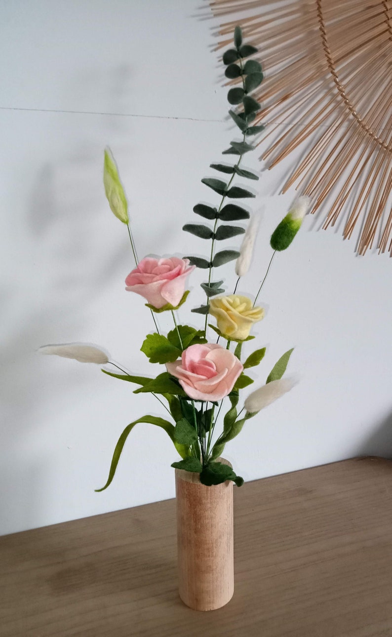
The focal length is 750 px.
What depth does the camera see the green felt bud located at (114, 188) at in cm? 67.0 centimeters
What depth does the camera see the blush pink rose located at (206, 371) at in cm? 63.8 centimeters
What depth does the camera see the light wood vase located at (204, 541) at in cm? 69.6 centimeters
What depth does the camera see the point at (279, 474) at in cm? 96.0 centimeters
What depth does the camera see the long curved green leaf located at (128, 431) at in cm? 71.9 centimeters
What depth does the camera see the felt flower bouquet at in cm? 66.1 centimeters
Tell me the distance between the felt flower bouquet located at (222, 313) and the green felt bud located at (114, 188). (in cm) 14.7 centimeters
